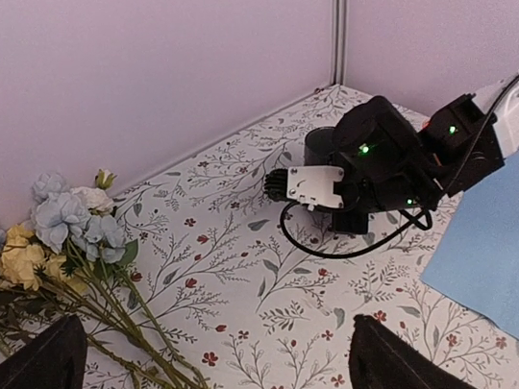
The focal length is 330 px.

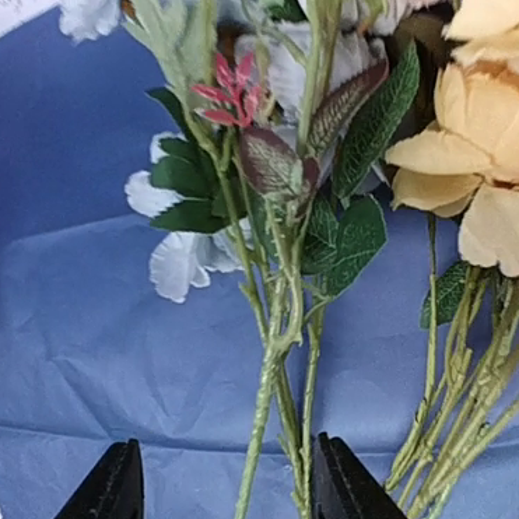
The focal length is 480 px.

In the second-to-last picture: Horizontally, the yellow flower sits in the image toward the left.
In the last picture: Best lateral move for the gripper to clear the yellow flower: left.
